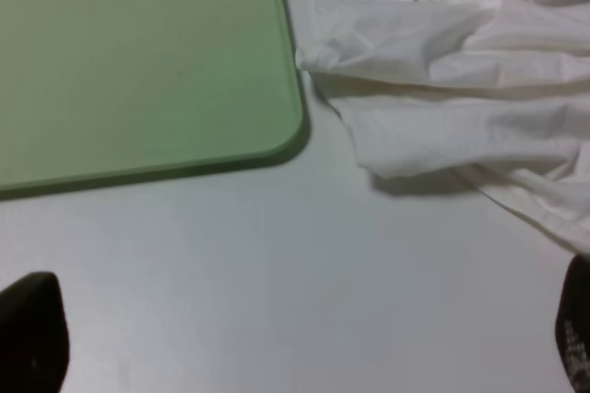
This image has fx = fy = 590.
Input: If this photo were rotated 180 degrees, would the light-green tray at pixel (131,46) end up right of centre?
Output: yes
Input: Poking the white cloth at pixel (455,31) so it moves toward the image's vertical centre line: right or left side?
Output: right
